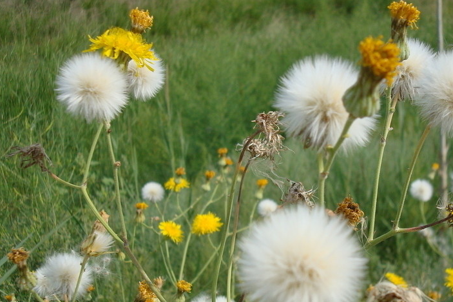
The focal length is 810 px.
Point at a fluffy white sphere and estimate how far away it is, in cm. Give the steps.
Position in the image: (301, 266)
Endpoints: (240, 256), (363, 275)
Span in pixels = sqrt((363 - 240)**2 + (275 - 256)**2) = 124 px
Actual span ~ 4.1 cm
Depth = focal length * actual span / span in pixels = 810 * 4.1 / 124 = 26.8 cm
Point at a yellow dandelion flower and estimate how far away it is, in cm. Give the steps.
Position in the image: (124, 47)
Endpoints: (89, 37), (157, 58)
Span in pixels = sqrt((157 - 89)**2 + (58 - 37)**2) = 71 px
Actual span ~ 3.2 cm
Depth = focal length * actual span / span in pixels = 810 * 3.2 / 71 = 36.5 cm
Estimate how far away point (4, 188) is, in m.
0.465
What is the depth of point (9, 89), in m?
0.449
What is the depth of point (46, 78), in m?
0.469
